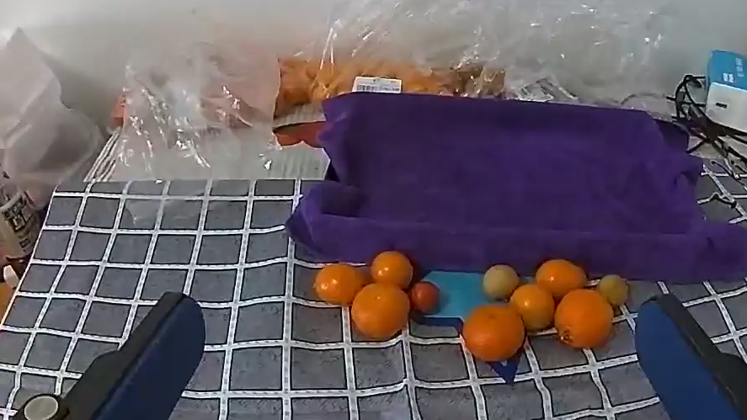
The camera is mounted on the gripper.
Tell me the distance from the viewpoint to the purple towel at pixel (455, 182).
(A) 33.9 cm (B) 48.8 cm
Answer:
(B)
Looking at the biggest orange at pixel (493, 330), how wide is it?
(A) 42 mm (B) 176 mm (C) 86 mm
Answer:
(A)
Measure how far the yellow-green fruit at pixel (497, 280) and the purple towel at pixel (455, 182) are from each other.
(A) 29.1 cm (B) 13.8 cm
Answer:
(B)
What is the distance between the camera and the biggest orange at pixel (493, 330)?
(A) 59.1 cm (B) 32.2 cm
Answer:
(B)
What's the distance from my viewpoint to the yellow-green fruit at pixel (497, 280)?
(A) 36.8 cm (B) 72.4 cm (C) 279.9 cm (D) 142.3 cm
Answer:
(A)
